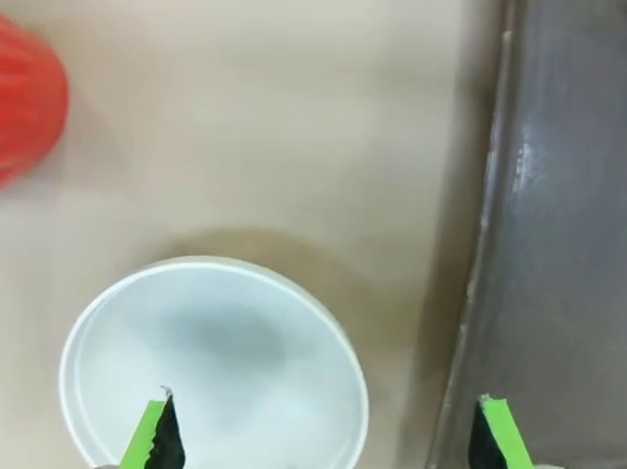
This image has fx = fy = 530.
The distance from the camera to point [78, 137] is 208 millimetres.
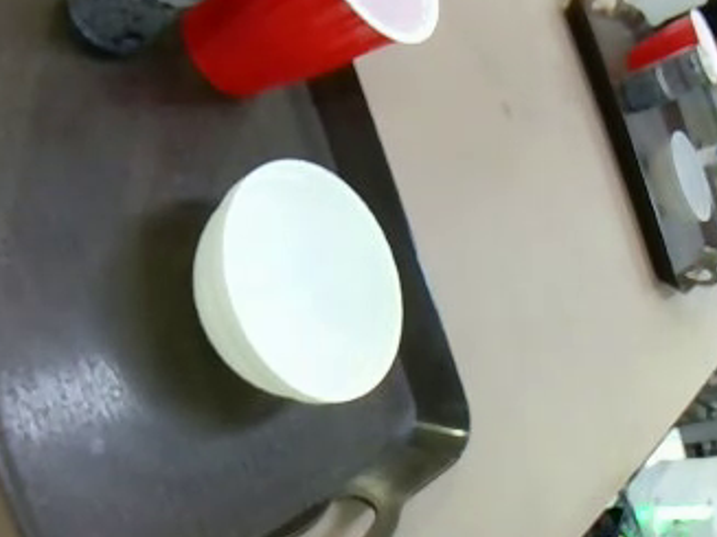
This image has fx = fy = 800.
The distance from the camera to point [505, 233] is 673 millimetres.
